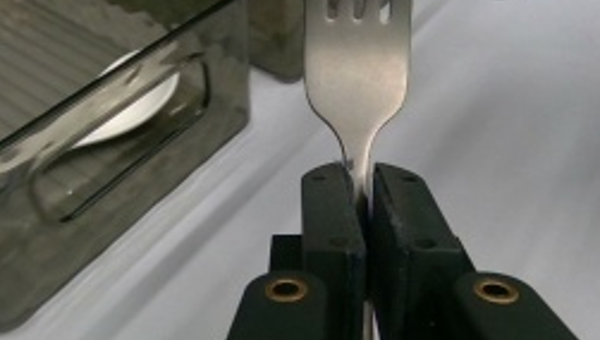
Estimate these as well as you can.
Input: What's the range from the camera to the metal fork @ (357, 68)?
Output: 119mm.
Input: What's the camera depth reading for pixel (400, 202)?
Output: 90mm.
Input: I'd like to know which is nearer the camera: pixel (316, 34) or pixel (247, 94).
Output: Pixel (316, 34).
Input: Compare pixel (562, 17) with pixel (469, 166): which one is closer to the camera?
Output: Pixel (469, 166).
Input: Say how far the metal fork @ (357, 68) is from pixel (247, 94).
Output: 140mm.
Input: What's the distance from my viewpoint to pixel (99, 223)?
Output: 203mm.
Input: Can you tell how far pixel (235, 209) is from the camera?
Output: 233mm.
Input: If you measured straight from pixel (316, 34) to pixel (99, 223) with a ruler, what would you get?
Output: 126mm.
